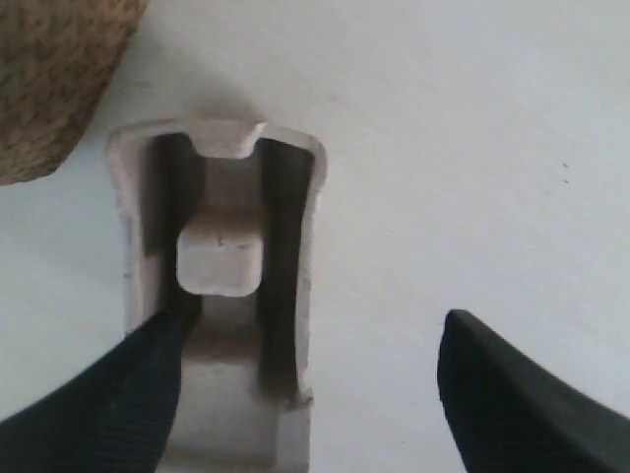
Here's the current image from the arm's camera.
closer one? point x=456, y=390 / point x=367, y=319 Pretty sure it's point x=456, y=390.
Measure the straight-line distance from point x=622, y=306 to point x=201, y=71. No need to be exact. They're about 189 millimetres apart.
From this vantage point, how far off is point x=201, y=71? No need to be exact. That's 175 millimetres.
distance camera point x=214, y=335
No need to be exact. It's roughly 169 millimetres from the lens.
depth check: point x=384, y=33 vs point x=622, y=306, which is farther I'd go with point x=622, y=306.
